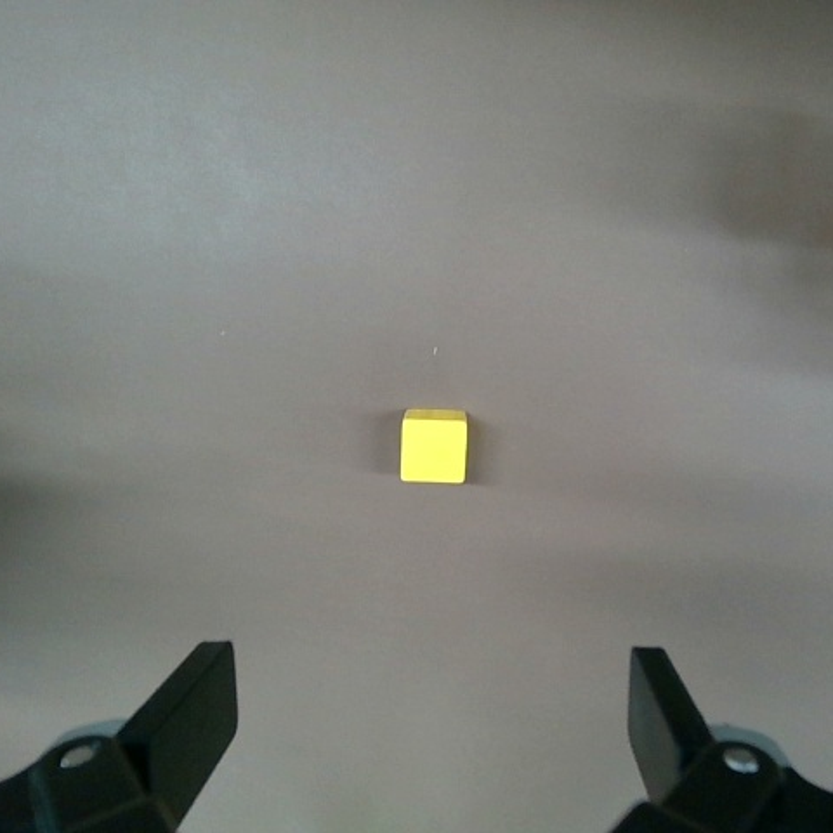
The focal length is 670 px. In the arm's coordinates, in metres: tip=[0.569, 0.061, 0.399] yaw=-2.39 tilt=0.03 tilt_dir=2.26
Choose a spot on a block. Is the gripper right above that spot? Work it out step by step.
Block: at (434, 445)
Where the gripper would land: (465, 428)
Error right in the image ≈ -0.024 m
Error up in the image ≈ -0.012 m
Image right, in the arm's axes = (cos(yaw), sin(yaw)) = (cos(-2.39), sin(-2.39)) = (-0.731, -0.683)
Image up, in the arm's axes = (-sin(yaw), cos(yaw)) = (0.683, -0.731)
Move = error right * image right + error up * image up = -0.024 * (-0.731, -0.683) + (-0.012) * (0.683, -0.731) = (0.009, 0.025) m
New position = tip + move = (0.569, 0.061) + (0.009, 0.025) = (0.578, 0.086) m
Length of the move = sqrt(0.009^2 + 0.025^2) = 0.027 m
Lined up (within 0.02 m)? 0.027 >= 0.02, so no
